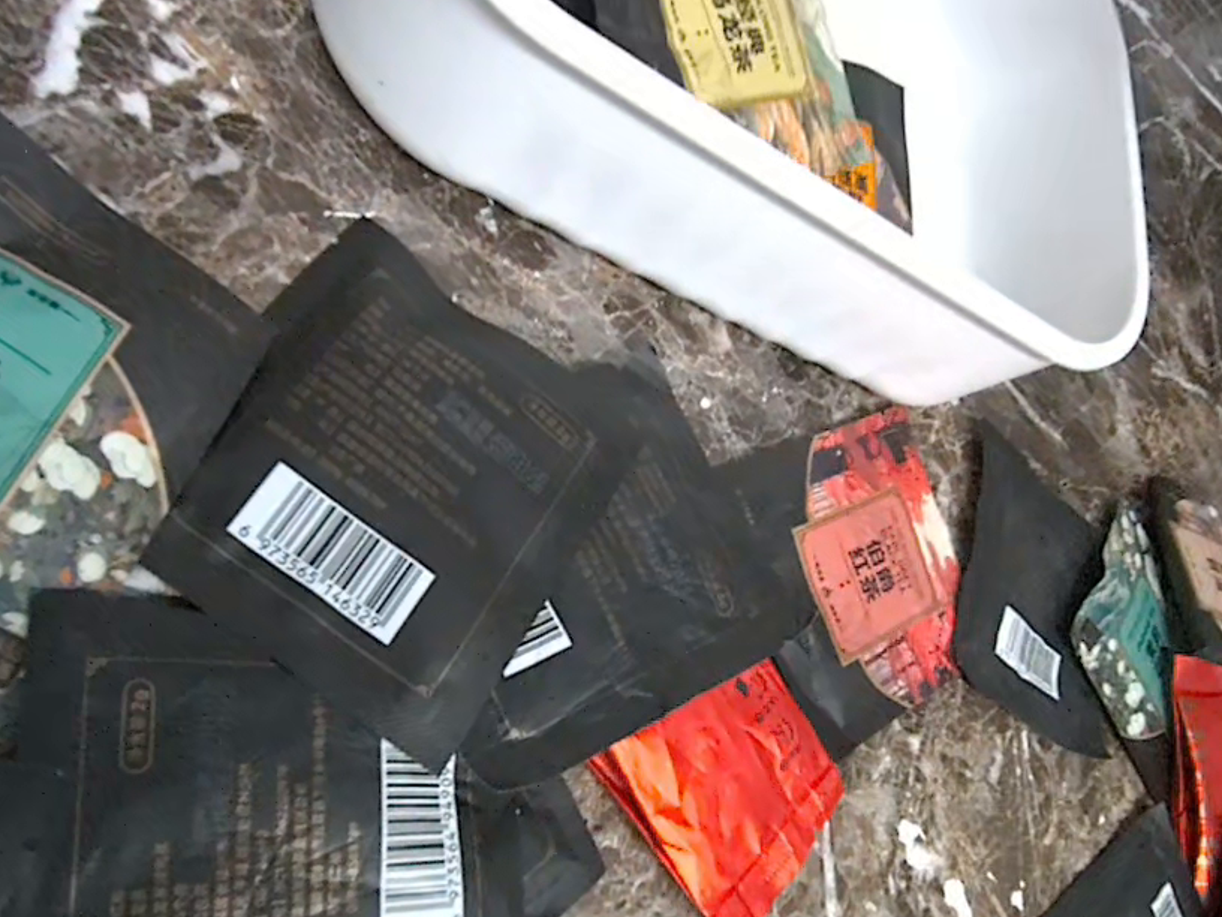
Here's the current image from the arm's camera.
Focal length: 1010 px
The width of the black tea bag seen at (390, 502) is 67 mm.
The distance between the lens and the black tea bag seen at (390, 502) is 197 mm.
